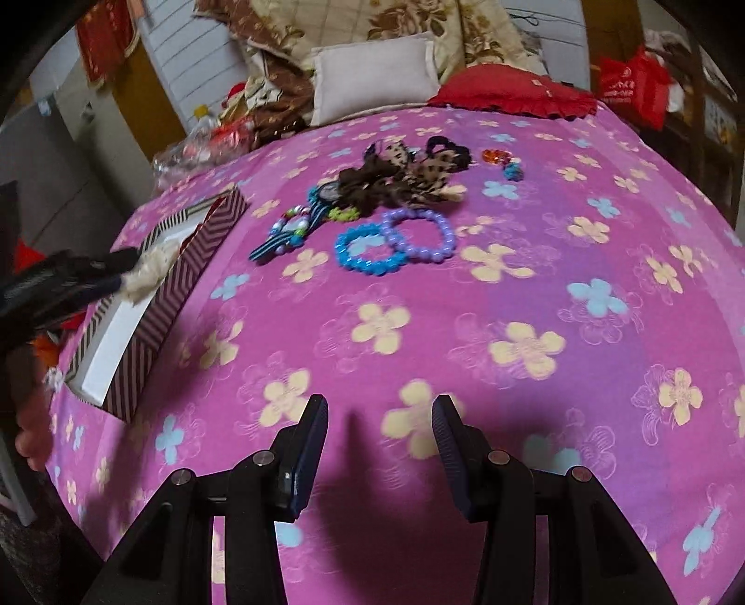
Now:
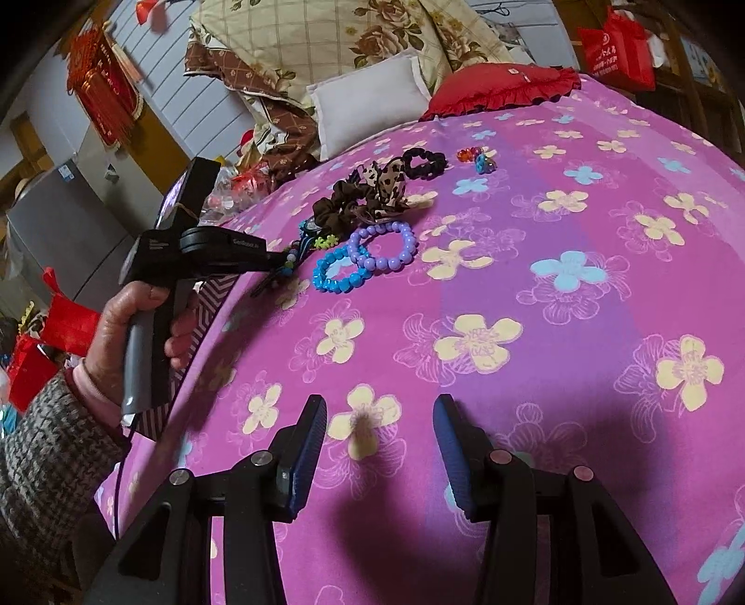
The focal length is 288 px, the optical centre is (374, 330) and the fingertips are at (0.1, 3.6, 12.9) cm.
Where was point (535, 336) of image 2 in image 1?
[575, 351]
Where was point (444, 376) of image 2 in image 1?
[502, 379]
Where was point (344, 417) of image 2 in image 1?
[399, 414]
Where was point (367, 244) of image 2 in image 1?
[395, 226]
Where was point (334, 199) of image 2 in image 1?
[364, 172]
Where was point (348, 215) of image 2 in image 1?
[377, 192]
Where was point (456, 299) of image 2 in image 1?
[504, 304]
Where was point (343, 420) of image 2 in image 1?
[399, 417]
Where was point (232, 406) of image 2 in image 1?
[239, 391]
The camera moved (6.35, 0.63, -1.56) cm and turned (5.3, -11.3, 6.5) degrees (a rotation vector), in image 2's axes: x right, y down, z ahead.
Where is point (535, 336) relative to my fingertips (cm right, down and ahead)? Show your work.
Match in image 1: (575, 351)
Lens distortion: too large to triangulate
Estimated depth ≈ 12.6 cm
Right of the camera ≈ 7.9 cm
Down from the camera ≈ 0.3 cm
From the fingertips = (right, down, depth) − fingertips = (7.9, 0.3, 12.6) − (0.1, 3.6, 12.9) = (7.8, -3.3, -0.3) cm
Is that point where the fingertips would close? no
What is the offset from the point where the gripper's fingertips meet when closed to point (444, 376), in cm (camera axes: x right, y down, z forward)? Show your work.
Match in image 1: (502, 379)
Lens distortion: too large to triangulate
Estimated depth ≈ 13.8 cm
Right of the camera ≈ 3.5 cm
Down from the camera ≈ 2.3 cm
From the fingertips = (right, down, depth) − fingertips = (3.5, 2.3, 13.8) − (0.1, 3.6, 12.9) = (3.4, -1.3, 0.9) cm
Is that point where the fingertips would close? maybe
